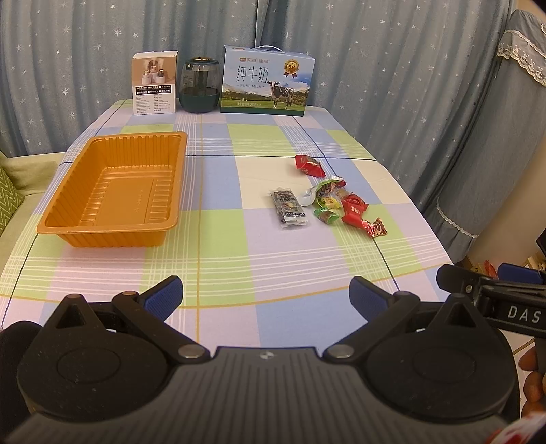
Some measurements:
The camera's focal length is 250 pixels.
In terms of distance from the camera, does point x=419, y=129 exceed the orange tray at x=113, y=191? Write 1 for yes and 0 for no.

1

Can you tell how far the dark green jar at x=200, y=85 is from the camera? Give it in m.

0.664 m

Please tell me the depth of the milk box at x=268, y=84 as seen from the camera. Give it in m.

0.704 m

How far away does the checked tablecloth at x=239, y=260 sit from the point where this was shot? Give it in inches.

14.0 in

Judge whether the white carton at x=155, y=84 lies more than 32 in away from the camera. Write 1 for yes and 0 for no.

0

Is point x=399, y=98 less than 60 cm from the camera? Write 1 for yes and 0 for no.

0

